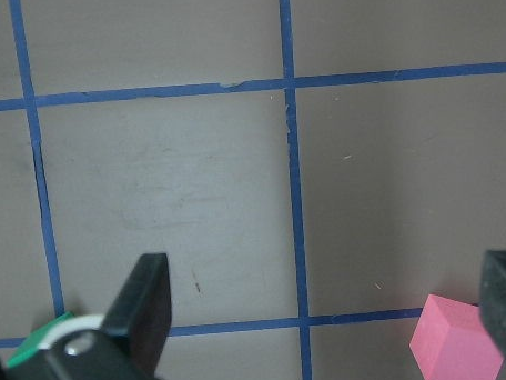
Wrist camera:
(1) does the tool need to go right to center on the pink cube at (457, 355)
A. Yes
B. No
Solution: A
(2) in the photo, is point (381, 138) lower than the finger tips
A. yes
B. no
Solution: B
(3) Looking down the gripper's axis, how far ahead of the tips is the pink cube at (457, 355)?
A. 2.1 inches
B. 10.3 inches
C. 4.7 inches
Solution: B
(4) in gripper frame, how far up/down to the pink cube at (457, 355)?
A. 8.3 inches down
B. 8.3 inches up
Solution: A
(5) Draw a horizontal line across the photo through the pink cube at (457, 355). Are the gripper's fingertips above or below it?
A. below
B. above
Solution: B
